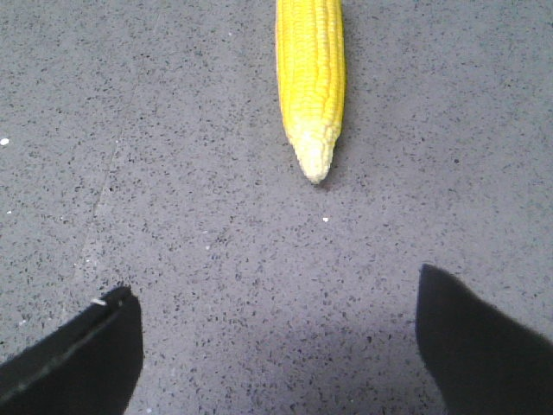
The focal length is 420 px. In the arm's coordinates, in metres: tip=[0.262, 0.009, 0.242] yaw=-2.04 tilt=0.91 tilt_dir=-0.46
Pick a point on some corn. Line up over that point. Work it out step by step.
Corn: pixel (309, 30)
Where the gripper would land: (289, 385)
Error right in the picture ≈ 0.023 m
Error up in the picture ≈ 0.216 m
Picture right, in the arm's axes = (cos(yaw), sin(yaw)) = (cos(-2.04), sin(-2.04)) = (-0.452, -0.892)
Picture up, in the arm's axes = (-sin(yaw), cos(yaw)) = (0.892, -0.452)
Move = error right × picture right + error up × picture up = 0.023 × (-0.452, -0.892) + 0.216 × (0.892, -0.452) = (0.182, -0.118) m
Target = tip + move = (0.262, 0.009) + (0.182, -0.118) = (0.444, -0.109) m
Distance to move = √(0.182² + (-0.118)²) = 0.217 m
Already lined up (within 0.02 m)? 0.217 ≥ 0.02, so no
